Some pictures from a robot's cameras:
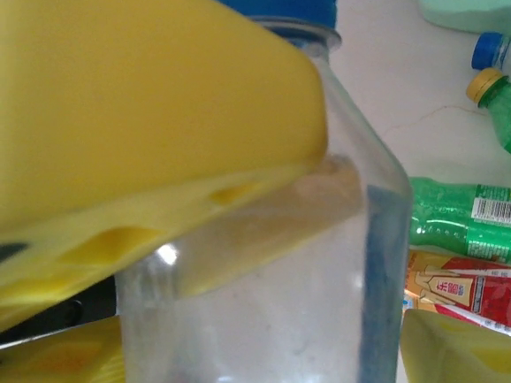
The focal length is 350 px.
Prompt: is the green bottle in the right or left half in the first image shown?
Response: right

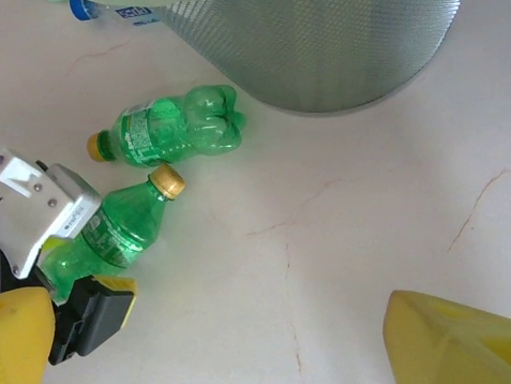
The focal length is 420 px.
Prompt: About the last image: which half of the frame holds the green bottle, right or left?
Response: left

